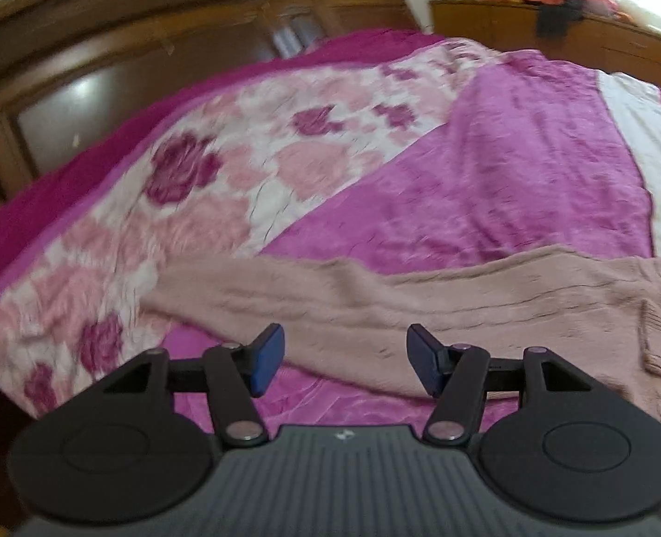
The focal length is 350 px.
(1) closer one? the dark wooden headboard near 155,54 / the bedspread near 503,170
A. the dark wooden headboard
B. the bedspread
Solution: B
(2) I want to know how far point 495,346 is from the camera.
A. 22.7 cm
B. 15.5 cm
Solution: A
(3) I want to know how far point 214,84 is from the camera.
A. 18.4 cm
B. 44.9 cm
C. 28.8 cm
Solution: B
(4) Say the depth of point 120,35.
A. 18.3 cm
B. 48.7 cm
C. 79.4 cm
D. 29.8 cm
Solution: B
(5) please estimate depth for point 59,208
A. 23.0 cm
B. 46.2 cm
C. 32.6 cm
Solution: C
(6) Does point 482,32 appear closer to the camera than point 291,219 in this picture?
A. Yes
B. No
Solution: B
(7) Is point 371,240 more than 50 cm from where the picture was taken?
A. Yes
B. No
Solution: B
